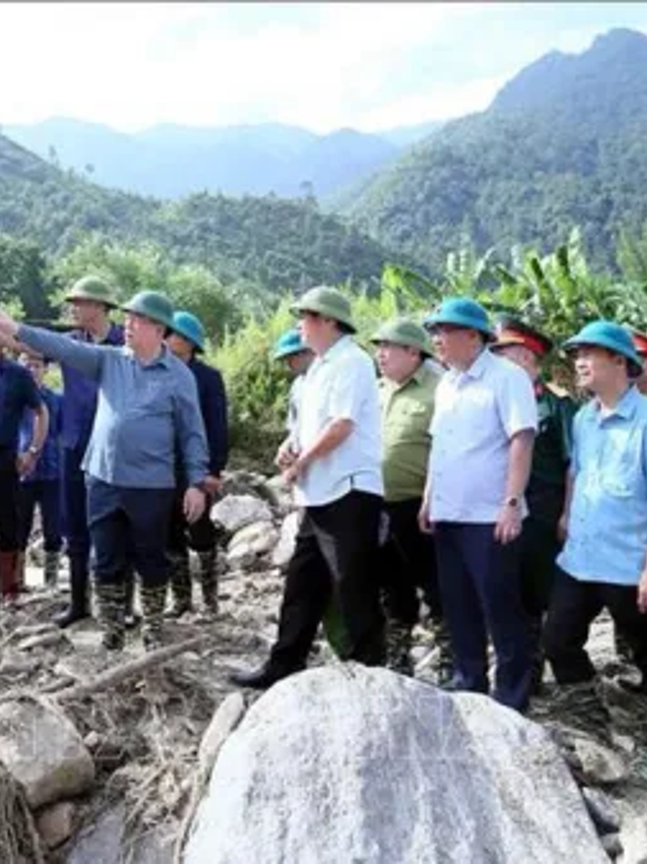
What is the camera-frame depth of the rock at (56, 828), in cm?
363.5
